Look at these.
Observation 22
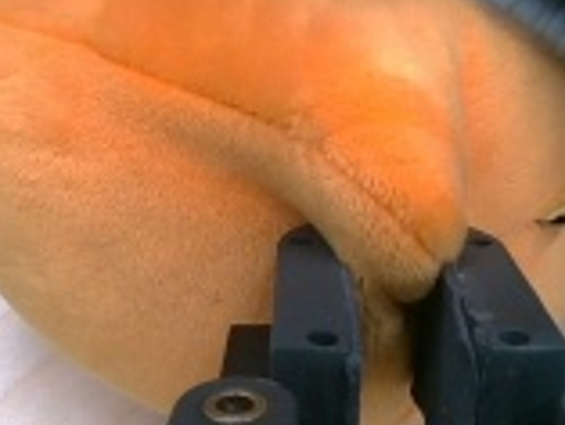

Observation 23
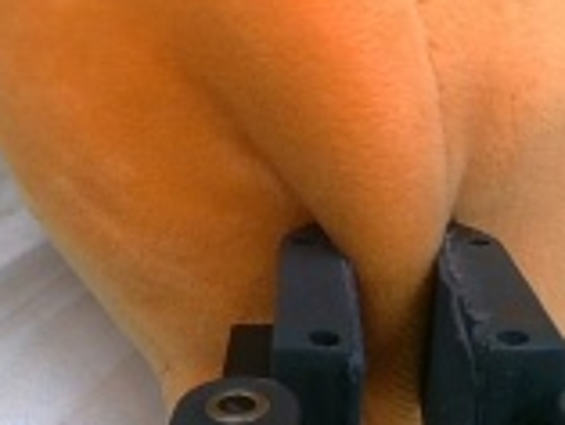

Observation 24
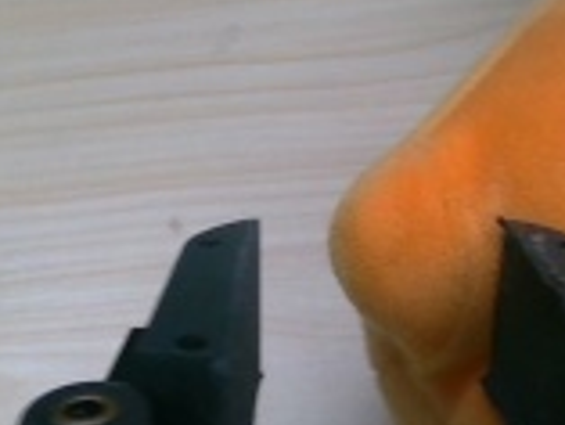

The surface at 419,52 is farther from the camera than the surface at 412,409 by 15.1 cm.
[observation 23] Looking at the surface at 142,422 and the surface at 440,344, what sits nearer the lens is the surface at 440,344.
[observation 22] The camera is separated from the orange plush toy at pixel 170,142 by 9.8 cm.
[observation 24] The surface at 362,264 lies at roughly 10.3 cm from the camera.
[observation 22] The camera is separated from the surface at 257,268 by 10.0 cm.
